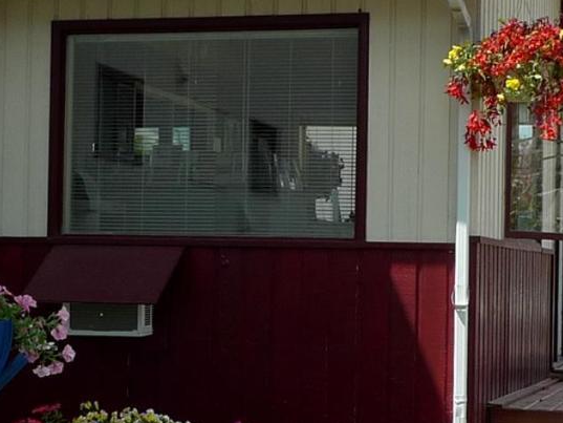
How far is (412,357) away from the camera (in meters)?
8.38

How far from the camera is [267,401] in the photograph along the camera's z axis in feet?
28.4

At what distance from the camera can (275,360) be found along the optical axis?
28.4 ft

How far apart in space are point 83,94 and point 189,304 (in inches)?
62.9

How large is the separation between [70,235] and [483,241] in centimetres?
271

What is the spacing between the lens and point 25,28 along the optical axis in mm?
9206

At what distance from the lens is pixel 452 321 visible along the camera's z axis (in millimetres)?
8283

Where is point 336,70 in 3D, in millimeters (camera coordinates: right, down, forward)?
(346, -890, 8662)

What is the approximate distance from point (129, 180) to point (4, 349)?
149 inches

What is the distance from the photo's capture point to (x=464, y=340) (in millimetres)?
8164

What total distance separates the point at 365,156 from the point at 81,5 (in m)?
2.20

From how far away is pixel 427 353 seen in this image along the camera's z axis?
8360mm

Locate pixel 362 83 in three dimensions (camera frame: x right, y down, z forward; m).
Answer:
(0.50, -0.80, 8.52)

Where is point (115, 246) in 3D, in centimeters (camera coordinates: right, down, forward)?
(-108, 23, 892)

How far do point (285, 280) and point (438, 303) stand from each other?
3.24 feet

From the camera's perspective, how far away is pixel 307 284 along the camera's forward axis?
8.57m

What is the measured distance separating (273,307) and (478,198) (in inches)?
58.5

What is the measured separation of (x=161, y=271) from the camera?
8.62m
